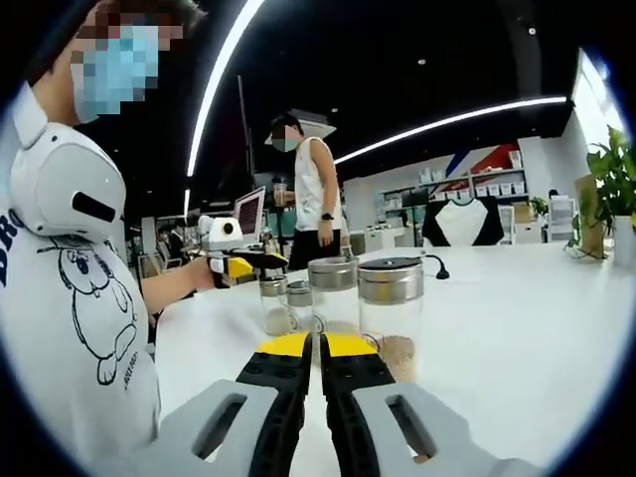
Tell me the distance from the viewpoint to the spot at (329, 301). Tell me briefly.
The depth of the spot at (329, 301) is 19.6 cm.

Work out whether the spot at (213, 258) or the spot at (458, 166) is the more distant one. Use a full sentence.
For the spot at (213, 258) versus the spot at (458, 166), the deeper object is the spot at (458, 166).

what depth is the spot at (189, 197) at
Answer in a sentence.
The camera's distance to the spot at (189, 197) comes out to 482.3 cm.

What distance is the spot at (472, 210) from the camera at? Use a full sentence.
From the lens, the spot at (472, 210) is about 90.0 cm away.

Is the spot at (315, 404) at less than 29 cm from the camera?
Yes.

